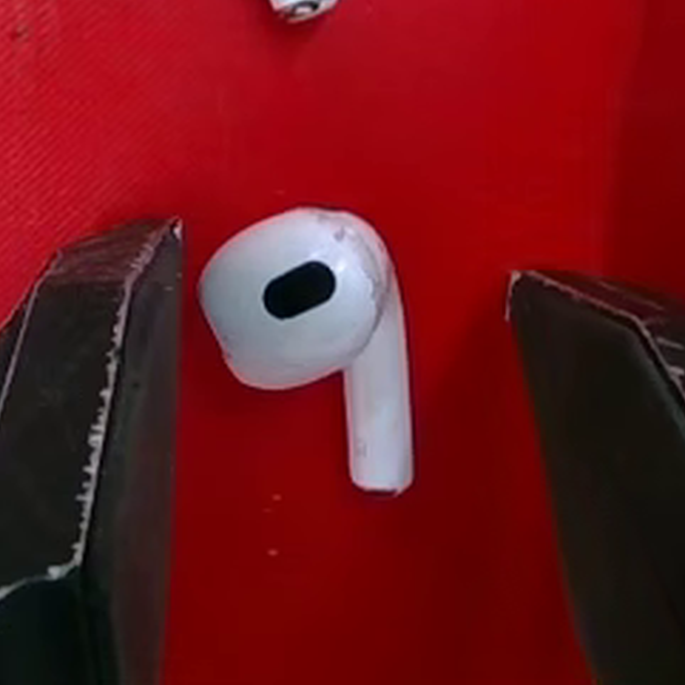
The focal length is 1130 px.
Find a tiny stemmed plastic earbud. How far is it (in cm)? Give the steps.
Pixel: (299, 294)
Edges: (271, 220), (378, 489)
Span in pixels = √((378 - 271)² + (489 - 220)²) = 289 px
True span ≈ 2.8 cm
Depth = focal length × true span / span in pixels = 1130 × 2.8 / 289 = 10.9 cm
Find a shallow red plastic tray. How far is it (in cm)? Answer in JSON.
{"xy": [598, 66], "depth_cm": 11.1}
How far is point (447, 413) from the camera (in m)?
0.11
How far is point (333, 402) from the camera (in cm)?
11.0
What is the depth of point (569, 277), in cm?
9.9
